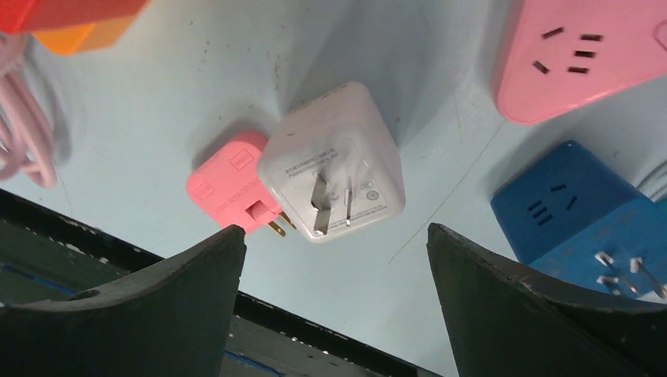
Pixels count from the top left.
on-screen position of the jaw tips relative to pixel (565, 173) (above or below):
below
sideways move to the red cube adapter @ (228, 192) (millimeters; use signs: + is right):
-69
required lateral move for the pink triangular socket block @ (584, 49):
right
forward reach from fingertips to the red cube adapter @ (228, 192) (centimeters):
6
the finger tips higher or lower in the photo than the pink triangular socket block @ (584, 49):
lower
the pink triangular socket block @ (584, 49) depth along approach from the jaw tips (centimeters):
5
